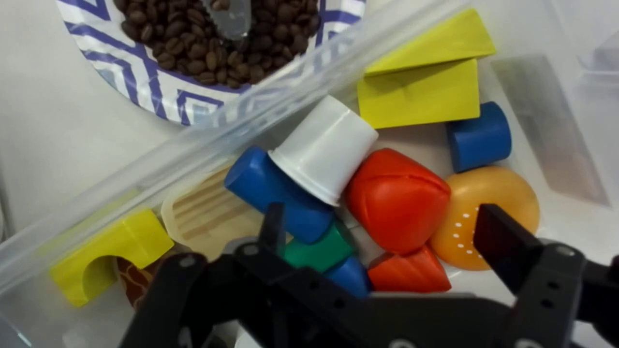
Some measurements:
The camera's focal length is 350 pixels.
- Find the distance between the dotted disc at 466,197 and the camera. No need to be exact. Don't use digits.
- Twenty-one centimetres.
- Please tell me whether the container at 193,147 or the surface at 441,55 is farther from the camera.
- The container at 193,147.
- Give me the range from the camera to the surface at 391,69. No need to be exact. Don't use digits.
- Eighteen centimetres.
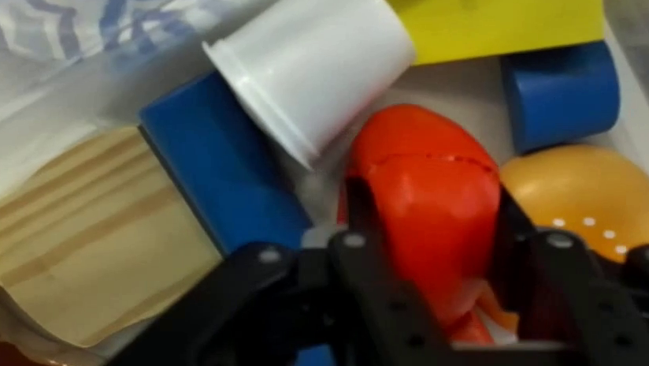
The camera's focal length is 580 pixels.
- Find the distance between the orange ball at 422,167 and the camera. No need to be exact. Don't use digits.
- Fifteen centimetres.
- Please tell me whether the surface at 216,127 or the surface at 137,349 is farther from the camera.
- The surface at 216,127.
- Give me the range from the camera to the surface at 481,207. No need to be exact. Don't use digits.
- Fifteen centimetres.
